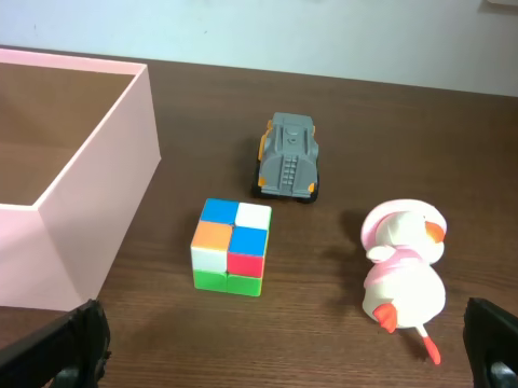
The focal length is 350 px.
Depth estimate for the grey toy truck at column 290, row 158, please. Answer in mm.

It's roughly 295 millimetres from the lens.

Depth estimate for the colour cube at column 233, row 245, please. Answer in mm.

It's roughly 237 millimetres from the lens.

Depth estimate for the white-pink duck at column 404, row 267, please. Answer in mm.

It's roughly 240 millimetres from the lens.

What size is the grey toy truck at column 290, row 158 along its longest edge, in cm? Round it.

It measures roughly 8 centimetres.

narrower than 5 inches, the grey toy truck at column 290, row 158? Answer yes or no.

yes

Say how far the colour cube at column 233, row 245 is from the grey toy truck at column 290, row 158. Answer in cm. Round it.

Somewhere around 10 centimetres.

